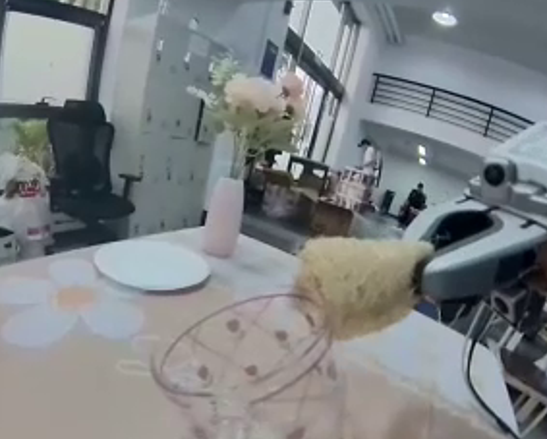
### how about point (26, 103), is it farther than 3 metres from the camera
Nope

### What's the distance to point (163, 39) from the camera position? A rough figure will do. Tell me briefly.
Roughly 2.0 metres from the viewpoint.

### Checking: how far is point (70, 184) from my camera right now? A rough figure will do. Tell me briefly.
Point (70, 184) sits about 1.9 metres away.

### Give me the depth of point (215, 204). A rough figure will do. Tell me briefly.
About 0.5 metres from the camera.

